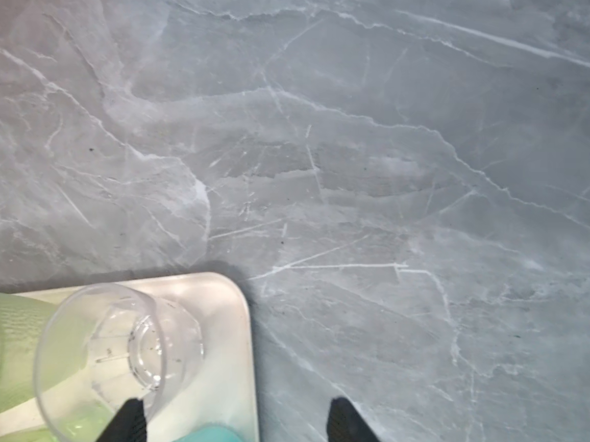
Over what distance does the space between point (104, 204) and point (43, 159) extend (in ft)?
0.298

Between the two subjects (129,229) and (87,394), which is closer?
(87,394)

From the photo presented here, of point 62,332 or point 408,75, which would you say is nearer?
point 62,332

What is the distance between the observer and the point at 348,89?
0.307m

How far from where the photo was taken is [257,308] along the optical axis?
270 mm

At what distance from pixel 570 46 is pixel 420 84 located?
0.109 m

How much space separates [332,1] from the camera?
0.329 metres

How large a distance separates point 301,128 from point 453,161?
0.395ft

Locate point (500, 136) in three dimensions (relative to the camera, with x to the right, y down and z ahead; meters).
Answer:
(0.152, -0.060, 0.288)

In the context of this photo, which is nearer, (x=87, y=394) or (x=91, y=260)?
(x=87, y=394)

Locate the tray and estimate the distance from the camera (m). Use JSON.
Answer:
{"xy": [236, 305], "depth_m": 0.265}

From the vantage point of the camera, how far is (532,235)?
0.885 feet

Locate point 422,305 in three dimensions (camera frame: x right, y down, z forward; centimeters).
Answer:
(8.8, 5.6, 26.3)

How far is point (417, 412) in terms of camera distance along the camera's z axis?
0.248 meters

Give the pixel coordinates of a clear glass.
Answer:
[124,347]

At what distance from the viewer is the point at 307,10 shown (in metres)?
0.329

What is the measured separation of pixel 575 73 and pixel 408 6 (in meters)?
0.134

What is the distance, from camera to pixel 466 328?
0.258 m

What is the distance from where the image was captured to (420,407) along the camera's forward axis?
24.9 cm
